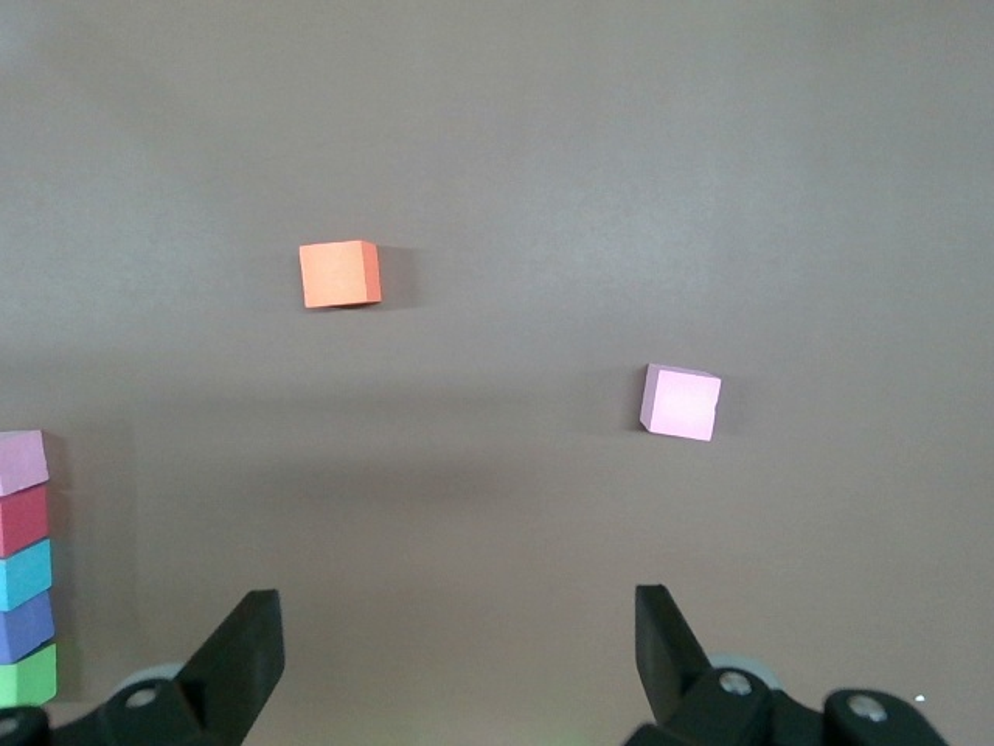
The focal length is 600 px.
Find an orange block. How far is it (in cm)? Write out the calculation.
Location: (339, 272)
Edges: (303, 277), (377, 270)
Apparent size = √((377 − 303)² + (277 − 270)²) = 74 px
Physical size ≈ 7.1 cm
Depth = focal length × physical size ÷ apparent size = 600 × 7.1 ÷ 74 = 57.6 cm
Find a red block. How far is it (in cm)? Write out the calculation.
Location: (22, 508)
Edges: (24, 490), (24, 547)
Apparent size = 547 − 490 = 57 px
Physical size ≈ 6.5 cm
Depth = focal length × physical size ÷ apparent size = 600 × 6.5 ÷ 57 = 68.4 cm
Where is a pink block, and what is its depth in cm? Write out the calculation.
Location: (681, 397)
Edges: (643, 396), (715, 408)
Apparent size = √((715 − 643)² + (408 − 396)²) = 73 px
Physical size ≈ 6.9 cm
Depth = focal length × physical size ÷ apparent size = 600 × 6.9 ÷ 73 = 56.7 cm
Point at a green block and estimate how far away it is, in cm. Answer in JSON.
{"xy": [36, 675], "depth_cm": 68.4}
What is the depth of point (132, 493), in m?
0.682
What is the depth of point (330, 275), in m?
0.578
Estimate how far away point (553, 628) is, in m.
0.672
